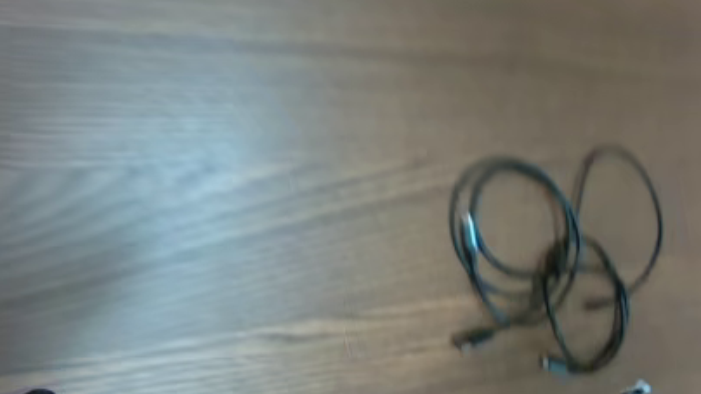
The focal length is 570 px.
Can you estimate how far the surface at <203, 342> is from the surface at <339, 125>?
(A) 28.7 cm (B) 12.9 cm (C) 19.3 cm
C
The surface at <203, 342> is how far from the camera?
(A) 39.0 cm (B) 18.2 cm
A
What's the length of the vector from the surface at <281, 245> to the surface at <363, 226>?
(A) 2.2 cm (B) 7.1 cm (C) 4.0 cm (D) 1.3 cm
B
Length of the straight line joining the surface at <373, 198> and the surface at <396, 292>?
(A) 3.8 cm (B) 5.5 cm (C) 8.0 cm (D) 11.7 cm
C
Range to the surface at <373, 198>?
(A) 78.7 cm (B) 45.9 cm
B
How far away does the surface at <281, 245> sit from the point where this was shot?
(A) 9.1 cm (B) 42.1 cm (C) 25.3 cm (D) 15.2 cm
B
